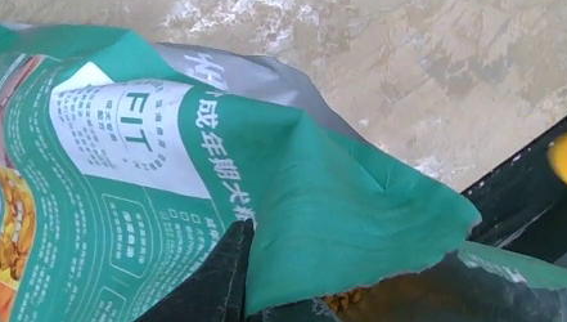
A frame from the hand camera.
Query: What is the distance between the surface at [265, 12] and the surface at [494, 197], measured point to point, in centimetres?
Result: 27.3 cm
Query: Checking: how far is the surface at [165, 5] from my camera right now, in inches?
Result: 17.2 in
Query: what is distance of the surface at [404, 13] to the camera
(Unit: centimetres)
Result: 48.1 cm
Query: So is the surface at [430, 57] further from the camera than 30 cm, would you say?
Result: Yes
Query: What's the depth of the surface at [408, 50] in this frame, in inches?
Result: 19.2 in
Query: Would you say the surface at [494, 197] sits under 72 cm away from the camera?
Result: Yes
